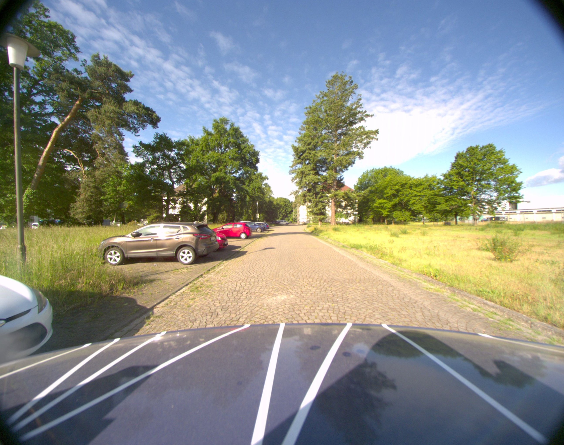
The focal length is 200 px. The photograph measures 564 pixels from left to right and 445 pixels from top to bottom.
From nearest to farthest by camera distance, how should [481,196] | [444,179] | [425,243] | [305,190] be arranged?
[425,243] < [481,196] < [444,179] < [305,190]

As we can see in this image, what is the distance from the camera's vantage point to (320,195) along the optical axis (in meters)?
39.3

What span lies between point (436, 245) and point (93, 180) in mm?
32371

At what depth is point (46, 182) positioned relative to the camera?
21.0m

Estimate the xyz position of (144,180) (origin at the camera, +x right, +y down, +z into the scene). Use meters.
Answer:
(-23.11, -7.46, 33.09)

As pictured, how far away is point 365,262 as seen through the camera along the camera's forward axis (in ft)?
25.9

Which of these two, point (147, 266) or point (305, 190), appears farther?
point (305, 190)

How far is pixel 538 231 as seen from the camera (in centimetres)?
1738

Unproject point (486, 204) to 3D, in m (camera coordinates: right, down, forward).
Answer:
(27.77, -2.72, 26.98)

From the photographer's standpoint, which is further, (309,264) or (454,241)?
(454,241)

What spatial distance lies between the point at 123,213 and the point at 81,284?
192ft

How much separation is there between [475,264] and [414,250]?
313cm

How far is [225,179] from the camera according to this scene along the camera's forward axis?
141 ft

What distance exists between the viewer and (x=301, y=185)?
3999cm

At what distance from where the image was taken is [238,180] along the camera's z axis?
161ft

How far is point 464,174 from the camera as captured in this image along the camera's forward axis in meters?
29.0

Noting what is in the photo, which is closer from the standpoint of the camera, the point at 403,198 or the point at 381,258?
the point at 381,258

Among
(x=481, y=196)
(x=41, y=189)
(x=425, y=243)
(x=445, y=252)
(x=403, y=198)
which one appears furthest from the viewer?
(x=403, y=198)

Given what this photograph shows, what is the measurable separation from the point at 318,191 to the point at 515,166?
86.9 feet

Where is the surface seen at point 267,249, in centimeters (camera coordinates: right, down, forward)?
(-89, 143, 1149)

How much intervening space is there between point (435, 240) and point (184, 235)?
16.1 meters

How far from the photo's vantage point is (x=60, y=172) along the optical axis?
73.2 feet

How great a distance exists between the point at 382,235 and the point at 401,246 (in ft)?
29.1
